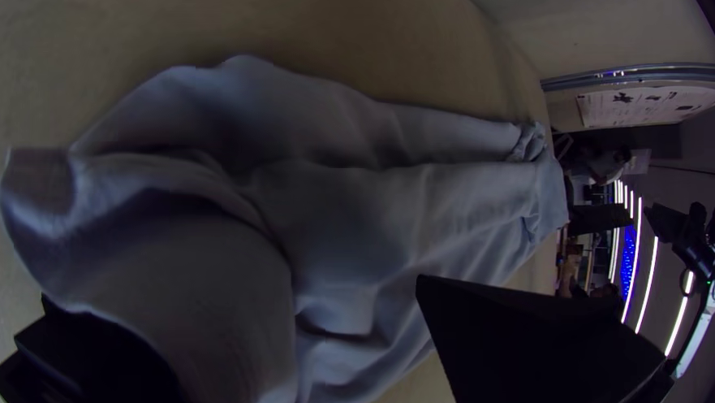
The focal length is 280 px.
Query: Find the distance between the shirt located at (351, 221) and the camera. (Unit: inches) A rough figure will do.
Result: Roughly 4 in
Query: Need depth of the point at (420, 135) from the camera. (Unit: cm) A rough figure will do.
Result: Roughly 18 cm
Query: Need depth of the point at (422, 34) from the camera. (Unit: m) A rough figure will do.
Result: Roughly 0.21 m
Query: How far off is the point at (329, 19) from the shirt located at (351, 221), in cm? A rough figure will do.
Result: Roughly 12 cm
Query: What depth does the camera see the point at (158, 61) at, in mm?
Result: Roughly 81 mm
